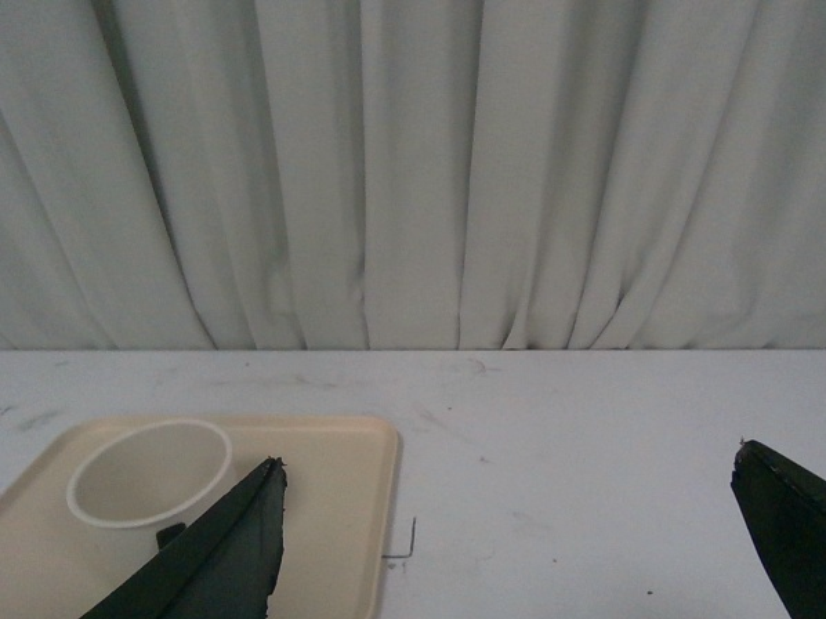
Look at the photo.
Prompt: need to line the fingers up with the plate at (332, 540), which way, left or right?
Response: left

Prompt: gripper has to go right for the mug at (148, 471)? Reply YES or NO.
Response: NO

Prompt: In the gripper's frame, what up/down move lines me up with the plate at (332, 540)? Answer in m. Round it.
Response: 0.26 m down

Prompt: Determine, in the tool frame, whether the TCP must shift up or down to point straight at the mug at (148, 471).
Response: down

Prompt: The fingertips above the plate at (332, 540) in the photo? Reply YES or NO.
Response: YES

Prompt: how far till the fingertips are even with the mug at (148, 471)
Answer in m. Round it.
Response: 0.21 m

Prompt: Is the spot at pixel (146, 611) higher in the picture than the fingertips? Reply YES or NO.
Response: NO

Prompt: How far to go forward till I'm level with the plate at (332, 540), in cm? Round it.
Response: 20 cm

